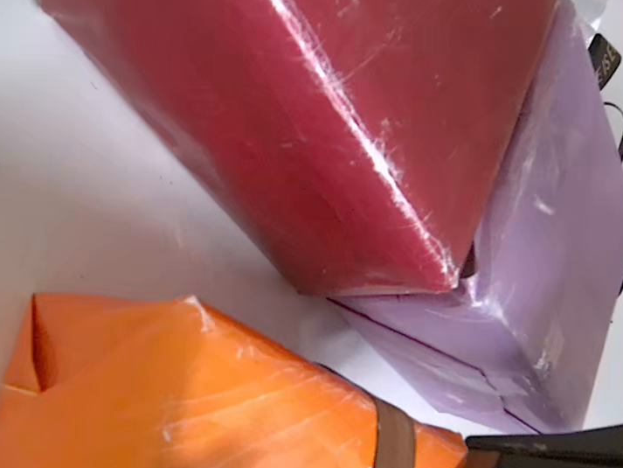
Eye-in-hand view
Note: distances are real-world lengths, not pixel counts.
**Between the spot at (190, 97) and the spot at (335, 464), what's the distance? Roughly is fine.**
About 101 millimeters apart.

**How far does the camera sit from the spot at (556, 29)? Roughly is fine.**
255 millimeters, roughly.

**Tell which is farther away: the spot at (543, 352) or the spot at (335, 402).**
The spot at (543, 352), by depth.

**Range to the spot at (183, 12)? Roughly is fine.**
Close to 144 millimeters.

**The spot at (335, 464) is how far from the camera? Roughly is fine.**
Somewhere near 145 millimeters.

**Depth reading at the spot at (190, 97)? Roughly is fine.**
The spot at (190, 97) sits about 167 millimeters away.

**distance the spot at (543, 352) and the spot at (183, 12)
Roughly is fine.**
About 185 millimeters, straight-line.

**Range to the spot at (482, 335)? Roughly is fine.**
About 221 millimeters.

